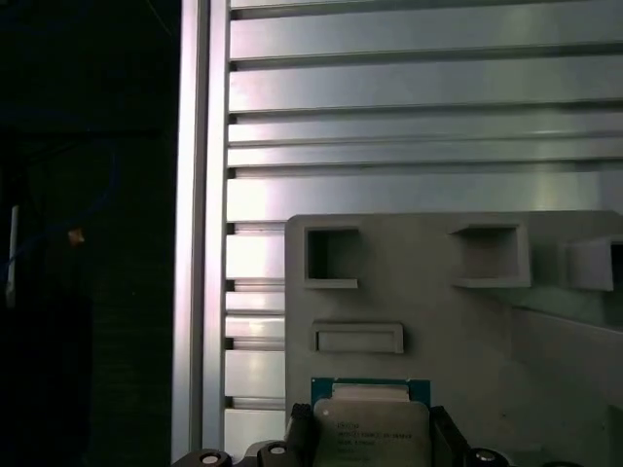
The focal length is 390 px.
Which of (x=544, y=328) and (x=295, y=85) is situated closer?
(x=544, y=328)

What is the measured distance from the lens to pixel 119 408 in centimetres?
109.6

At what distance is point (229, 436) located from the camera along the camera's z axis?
0.260m

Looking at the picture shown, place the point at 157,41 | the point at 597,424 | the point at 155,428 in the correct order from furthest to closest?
the point at 157,41 → the point at 155,428 → the point at 597,424

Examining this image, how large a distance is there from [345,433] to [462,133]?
212 mm

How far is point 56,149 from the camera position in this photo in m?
1.167

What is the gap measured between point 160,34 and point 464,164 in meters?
1.238

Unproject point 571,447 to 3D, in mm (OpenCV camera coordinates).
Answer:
(160, 129, 234)

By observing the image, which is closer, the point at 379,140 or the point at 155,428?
the point at 379,140

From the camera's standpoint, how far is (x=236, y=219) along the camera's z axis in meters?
0.270

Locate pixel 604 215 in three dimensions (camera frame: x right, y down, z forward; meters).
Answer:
(0.186, -0.014, 0.243)

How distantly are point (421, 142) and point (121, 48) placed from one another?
49.86 inches

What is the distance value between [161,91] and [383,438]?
1.259 metres

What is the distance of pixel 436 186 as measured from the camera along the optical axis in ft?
0.848

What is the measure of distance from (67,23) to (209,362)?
1425 mm

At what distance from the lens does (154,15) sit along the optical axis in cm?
119.4

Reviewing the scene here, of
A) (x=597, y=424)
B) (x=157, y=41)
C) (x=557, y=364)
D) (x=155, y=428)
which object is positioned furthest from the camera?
(x=157, y=41)

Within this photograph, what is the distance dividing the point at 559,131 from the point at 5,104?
153.5 centimetres

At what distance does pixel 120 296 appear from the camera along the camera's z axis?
3.679 ft

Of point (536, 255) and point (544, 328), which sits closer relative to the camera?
point (544, 328)

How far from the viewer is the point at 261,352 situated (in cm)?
26.2

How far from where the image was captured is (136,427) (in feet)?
3.572

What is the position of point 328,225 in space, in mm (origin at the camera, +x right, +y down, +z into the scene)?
(9, -7, 225)
